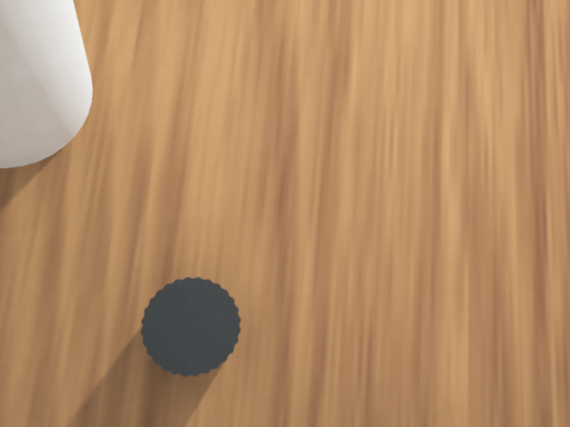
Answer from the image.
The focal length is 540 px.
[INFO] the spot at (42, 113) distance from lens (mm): 163
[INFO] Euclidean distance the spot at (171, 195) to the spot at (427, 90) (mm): 112
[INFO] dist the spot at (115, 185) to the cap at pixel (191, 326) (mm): 63
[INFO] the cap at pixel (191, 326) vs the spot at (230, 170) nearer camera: cap at pixel (191, 326)
